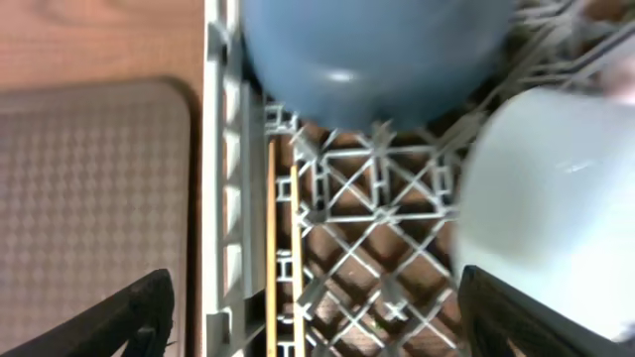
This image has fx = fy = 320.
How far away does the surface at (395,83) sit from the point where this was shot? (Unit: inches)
Somewhere near 7.6 inches.
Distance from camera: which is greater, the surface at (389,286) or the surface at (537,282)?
That's the surface at (389,286).
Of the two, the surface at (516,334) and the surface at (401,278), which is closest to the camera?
It looks like the surface at (516,334) is nearer.
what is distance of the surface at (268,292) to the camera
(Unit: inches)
Its depth is about 10.3 inches.
